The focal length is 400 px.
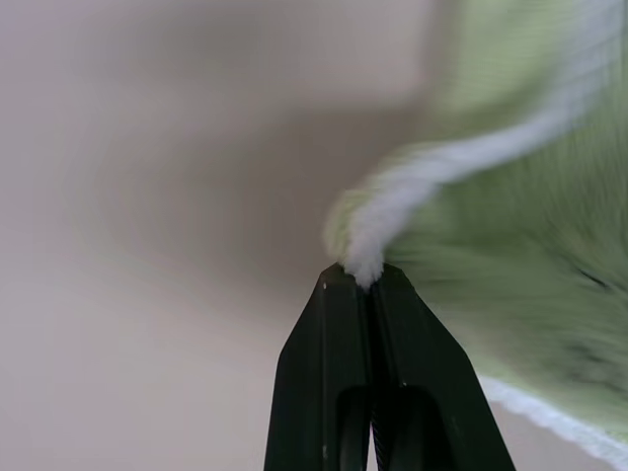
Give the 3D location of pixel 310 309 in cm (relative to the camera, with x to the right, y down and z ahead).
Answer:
(-0.1, 1.3, 7.3)

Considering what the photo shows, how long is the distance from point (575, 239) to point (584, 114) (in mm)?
31

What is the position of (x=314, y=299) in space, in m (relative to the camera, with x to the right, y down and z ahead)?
(0.000, 0.012, 0.074)

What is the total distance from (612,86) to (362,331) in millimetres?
87

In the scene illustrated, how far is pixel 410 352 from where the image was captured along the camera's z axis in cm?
6.4

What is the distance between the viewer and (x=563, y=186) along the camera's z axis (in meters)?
0.099

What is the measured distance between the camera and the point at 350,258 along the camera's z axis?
85 mm

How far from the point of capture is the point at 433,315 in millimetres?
71

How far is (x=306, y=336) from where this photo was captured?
0.068 m

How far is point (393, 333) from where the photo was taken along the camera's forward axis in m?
0.067

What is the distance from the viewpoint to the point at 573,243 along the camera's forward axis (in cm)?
9.8

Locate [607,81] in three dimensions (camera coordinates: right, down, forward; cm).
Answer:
(7.1, -3.7, 9.5)

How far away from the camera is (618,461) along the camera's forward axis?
0.094m

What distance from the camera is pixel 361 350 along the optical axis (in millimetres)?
64
